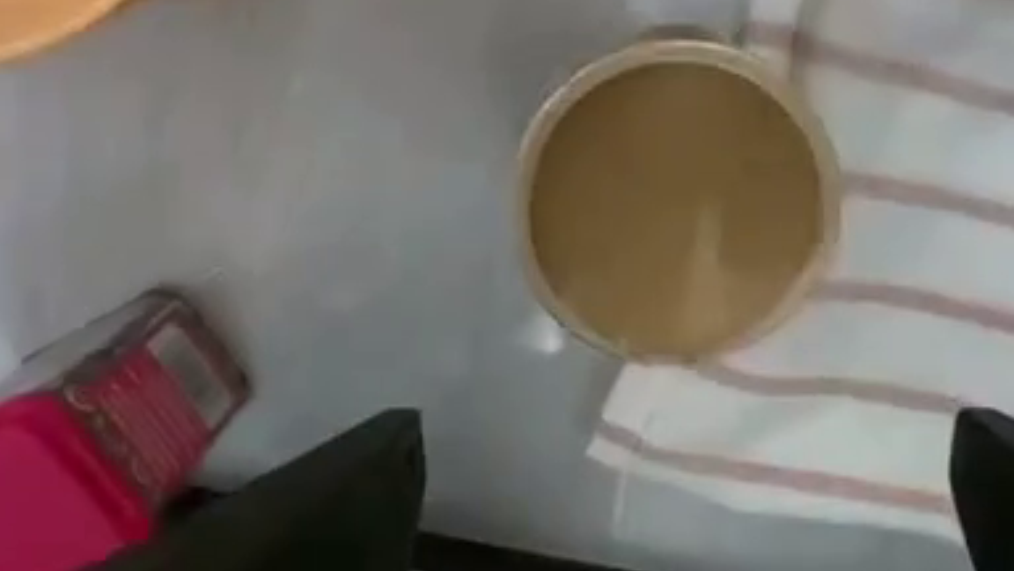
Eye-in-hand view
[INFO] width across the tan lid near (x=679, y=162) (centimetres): 6
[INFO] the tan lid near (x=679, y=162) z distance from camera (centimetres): 15
